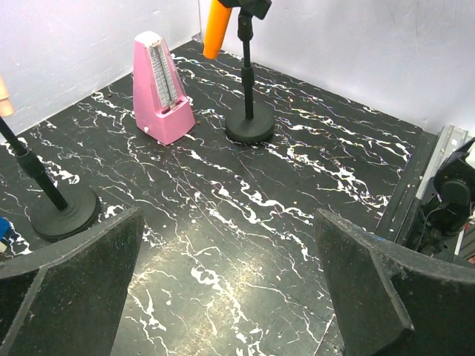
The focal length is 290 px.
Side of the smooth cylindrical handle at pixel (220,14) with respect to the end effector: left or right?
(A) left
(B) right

A

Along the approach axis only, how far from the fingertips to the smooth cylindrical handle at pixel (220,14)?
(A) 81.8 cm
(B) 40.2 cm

B

